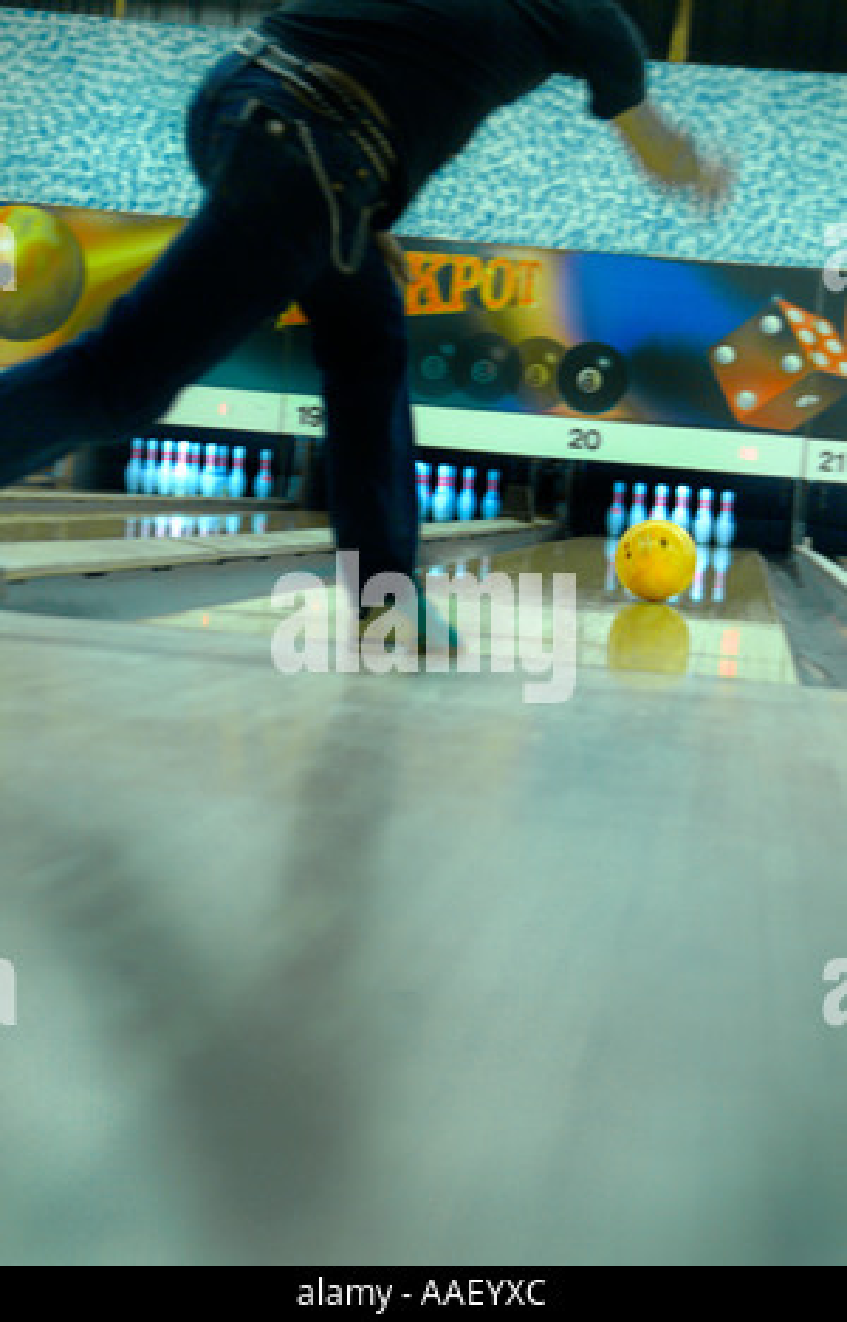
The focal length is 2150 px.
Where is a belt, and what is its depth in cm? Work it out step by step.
Position in the image: (326, 97)
Edges: (247, 35), (396, 159)
Span in the image = sqrt((396 - 247)^2 + (159 - 35)^2) = 194 px
True span ≈ 31.8 cm
Depth = focal length * true span / span in the image = 2150 * 31.8 / 194 = 352.4 cm
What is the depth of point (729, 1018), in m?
2.423
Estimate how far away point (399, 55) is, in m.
3.533
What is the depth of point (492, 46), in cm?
358.6
